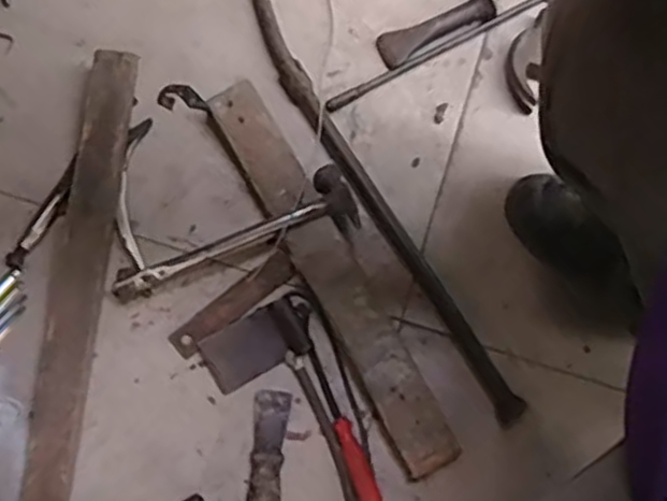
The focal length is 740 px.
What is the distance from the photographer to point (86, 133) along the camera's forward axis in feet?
2.567

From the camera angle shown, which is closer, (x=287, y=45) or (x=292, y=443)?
(x=292, y=443)

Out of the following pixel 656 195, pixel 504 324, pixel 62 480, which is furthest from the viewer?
pixel 504 324

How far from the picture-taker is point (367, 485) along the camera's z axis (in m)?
0.743

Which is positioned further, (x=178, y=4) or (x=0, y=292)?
(x=178, y=4)

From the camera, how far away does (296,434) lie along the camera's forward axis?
0.763 meters

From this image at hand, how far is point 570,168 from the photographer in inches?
21.62

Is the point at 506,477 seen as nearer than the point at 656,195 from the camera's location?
No

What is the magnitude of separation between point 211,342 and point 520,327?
12.93 inches

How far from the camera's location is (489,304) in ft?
2.628

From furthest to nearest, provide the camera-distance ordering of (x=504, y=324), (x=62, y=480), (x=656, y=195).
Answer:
(x=504, y=324) > (x=62, y=480) > (x=656, y=195)

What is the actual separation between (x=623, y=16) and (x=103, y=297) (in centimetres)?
55.8

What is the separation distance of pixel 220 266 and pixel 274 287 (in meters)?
0.066

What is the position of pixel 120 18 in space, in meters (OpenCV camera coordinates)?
(-0.249, -0.270, 0.865)

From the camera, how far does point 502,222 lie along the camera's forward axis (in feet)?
2.703

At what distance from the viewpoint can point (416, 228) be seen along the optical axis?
0.809 metres

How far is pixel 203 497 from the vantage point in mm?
742

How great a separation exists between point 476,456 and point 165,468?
0.316 m

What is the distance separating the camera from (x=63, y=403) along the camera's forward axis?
0.744m

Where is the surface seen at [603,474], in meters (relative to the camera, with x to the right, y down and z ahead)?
(0.170, 0.141, 0.473)

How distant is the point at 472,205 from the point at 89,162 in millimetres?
414

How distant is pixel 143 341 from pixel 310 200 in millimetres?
231

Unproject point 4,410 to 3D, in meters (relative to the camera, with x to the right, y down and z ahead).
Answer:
(-0.339, 0.165, 0.761)
